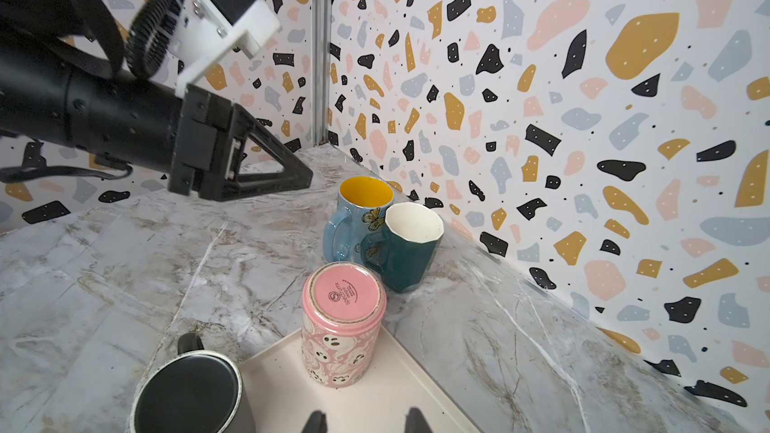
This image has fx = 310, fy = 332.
(1) Would the black mug near (193, 424) have to move rightward in the picture to reach its centre?
Solution: yes
(2) If this photo were printed as a transparency, would the black mug near (193, 424) appear on the right or left when viewed face-up?
Solution: left
